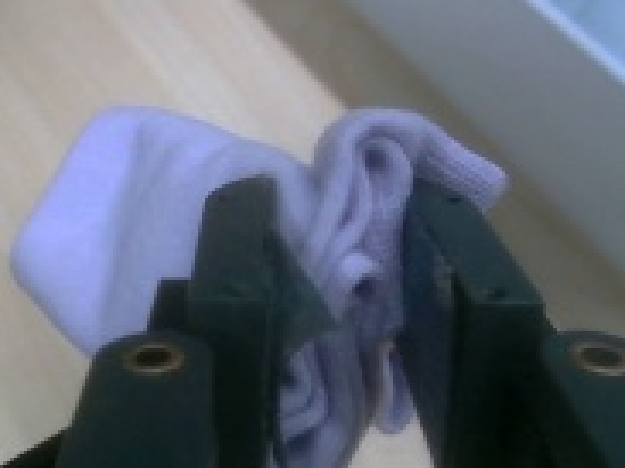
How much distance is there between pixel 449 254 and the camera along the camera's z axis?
0.081 metres

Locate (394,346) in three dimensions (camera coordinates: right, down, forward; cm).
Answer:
(1.0, 1.4, 9.6)

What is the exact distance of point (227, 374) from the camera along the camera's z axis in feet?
0.239

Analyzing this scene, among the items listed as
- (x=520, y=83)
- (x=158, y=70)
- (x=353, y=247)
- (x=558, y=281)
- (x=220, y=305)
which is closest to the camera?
(x=220, y=305)

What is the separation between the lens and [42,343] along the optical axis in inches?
9.10

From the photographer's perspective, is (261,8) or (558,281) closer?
(558,281)

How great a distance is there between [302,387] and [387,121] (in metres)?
0.035

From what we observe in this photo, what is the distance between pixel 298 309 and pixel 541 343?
0.090 feet

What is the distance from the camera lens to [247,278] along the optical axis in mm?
75

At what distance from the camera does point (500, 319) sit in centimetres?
7.3

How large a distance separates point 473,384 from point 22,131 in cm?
22.6

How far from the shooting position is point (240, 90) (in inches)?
10.65

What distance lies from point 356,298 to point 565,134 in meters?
0.145

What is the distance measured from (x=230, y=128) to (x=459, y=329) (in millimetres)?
200

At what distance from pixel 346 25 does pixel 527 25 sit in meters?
0.100

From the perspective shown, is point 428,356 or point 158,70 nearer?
point 428,356

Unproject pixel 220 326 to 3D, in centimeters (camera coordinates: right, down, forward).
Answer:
(-0.9, 0.9, 7.1)

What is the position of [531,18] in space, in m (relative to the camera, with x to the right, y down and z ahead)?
(0.057, -0.056, 0.195)

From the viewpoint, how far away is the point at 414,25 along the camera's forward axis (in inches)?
9.67

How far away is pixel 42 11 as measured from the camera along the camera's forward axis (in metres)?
0.279

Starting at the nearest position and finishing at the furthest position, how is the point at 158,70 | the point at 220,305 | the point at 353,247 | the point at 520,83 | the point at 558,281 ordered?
the point at 220,305 < the point at 353,247 < the point at 520,83 < the point at 558,281 < the point at 158,70

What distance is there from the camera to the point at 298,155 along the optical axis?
0.859ft

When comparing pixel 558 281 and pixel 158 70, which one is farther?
pixel 158 70
